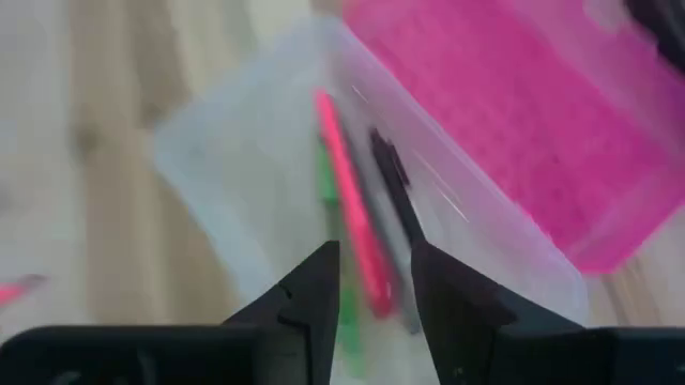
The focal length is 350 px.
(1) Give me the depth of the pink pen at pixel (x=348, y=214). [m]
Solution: 0.202 meters
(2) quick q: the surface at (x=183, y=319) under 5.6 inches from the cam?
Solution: no
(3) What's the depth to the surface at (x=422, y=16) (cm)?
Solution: 24.2 centimeters
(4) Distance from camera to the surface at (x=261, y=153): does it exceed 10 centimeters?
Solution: yes
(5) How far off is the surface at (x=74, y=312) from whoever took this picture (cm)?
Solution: 19.9 centimeters
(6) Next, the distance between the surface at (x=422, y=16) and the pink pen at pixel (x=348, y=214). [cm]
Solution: 15.2 centimeters
